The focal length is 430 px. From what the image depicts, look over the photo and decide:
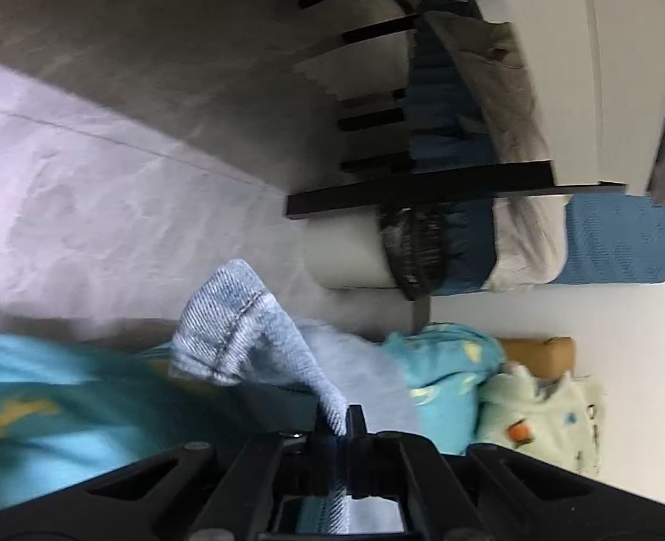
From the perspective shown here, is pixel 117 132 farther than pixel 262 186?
No

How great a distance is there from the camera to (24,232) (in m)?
0.448

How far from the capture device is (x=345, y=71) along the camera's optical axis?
1.119 m

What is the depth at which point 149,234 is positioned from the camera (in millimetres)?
620

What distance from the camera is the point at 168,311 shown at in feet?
2.113

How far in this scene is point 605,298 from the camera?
3.559ft

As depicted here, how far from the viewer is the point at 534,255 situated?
0.810 meters

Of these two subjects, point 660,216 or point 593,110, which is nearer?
point 593,110

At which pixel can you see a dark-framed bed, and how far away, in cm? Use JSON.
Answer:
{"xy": [475, 186], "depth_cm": 68.0}

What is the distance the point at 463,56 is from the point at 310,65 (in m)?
0.376

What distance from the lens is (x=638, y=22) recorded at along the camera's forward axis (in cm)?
23.3

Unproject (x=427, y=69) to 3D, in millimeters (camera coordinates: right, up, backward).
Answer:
(215, 472, -913)

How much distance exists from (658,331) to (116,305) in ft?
4.363

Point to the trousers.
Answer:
(242, 331)

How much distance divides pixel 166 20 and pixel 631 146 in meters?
0.740

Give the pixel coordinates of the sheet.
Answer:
[10,406]

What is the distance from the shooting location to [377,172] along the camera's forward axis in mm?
1090

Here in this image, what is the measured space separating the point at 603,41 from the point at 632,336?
3.488 ft

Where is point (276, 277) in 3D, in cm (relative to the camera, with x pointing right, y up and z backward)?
(-11.3, -1.4, -86.7)

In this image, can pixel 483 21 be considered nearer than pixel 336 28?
Yes
